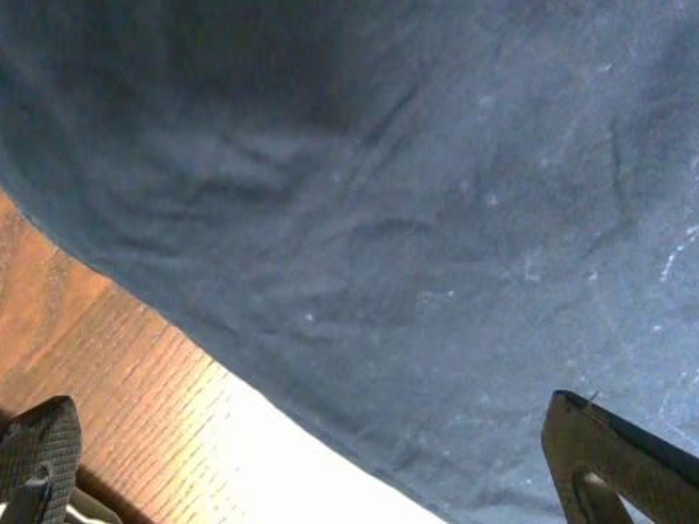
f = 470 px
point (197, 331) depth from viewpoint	188 millimeters
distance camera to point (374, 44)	169 millimeters
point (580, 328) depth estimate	205 millimeters
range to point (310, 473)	210 millimeters
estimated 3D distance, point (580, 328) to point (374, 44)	141 millimeters
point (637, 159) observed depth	189 millimeters
